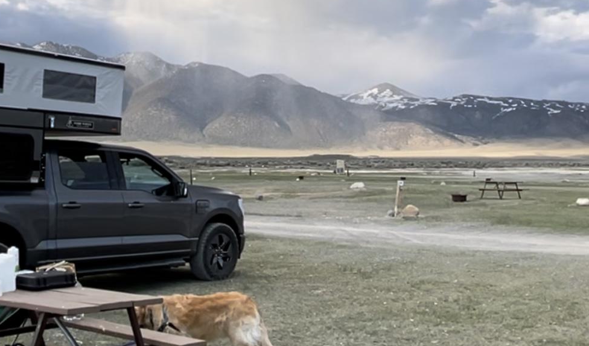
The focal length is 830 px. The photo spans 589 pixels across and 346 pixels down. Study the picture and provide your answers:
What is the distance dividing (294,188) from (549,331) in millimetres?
36365

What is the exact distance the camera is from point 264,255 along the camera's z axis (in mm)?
15360

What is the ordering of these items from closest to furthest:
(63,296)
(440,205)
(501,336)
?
1. (63,296)
2. (501,336)
3. (440,205)

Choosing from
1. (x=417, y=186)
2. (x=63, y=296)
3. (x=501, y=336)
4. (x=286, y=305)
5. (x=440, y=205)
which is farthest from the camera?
(x=417, y=186)

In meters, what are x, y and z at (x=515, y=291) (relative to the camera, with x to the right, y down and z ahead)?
(3.04, 1.62, 11.66)

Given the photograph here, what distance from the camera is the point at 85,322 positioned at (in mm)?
6910

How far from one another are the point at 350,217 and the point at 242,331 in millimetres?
19003

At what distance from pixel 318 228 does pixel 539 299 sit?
10.9m

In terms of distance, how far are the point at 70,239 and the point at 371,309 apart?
378cm

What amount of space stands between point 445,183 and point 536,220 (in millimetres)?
28840

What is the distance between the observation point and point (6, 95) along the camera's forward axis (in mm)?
9993

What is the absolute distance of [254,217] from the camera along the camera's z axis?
25.1m

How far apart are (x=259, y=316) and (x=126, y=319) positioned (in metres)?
2.81

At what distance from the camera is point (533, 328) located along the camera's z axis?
9.21 metres

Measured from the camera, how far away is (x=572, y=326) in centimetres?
936

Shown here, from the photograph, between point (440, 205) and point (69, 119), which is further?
point (440, 205)

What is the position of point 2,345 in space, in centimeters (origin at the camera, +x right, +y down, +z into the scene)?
(-292, 170, 848)

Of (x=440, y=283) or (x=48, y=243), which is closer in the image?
(x=48, y=243)

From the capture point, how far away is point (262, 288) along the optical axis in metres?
11.6

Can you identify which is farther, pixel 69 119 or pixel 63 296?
pixel 69 119

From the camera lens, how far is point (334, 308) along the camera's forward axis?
10172 mm

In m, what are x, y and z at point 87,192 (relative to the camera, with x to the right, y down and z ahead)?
(-2.64, 0.24, 10.67)

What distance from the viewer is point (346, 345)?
8.29 metres
